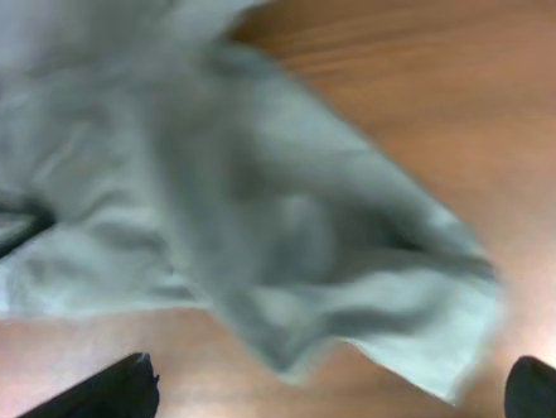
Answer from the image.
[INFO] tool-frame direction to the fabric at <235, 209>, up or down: down
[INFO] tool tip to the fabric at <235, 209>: 236 millimeters
